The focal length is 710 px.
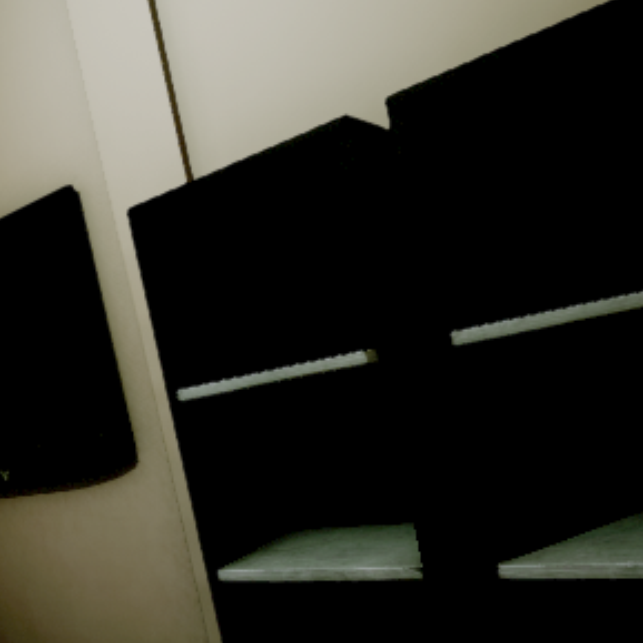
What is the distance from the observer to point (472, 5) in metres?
1.52

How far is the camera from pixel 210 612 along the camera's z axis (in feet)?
6.60

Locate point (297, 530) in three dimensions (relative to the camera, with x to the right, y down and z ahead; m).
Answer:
(-0.06, 0.53, 1.74)

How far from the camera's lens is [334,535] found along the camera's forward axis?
1616mm

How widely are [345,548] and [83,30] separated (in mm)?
1608

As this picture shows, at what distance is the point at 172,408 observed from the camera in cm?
156

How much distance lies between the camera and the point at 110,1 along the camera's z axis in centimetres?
205

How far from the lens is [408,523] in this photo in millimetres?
1576

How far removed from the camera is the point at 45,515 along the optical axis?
8.02ft

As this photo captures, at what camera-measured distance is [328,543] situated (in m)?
1.55

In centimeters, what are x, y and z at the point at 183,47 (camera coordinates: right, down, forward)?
(-35, -70, 195)

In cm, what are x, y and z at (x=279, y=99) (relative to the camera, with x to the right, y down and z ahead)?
(-10, -52, 180)

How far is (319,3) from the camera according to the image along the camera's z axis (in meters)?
1.72
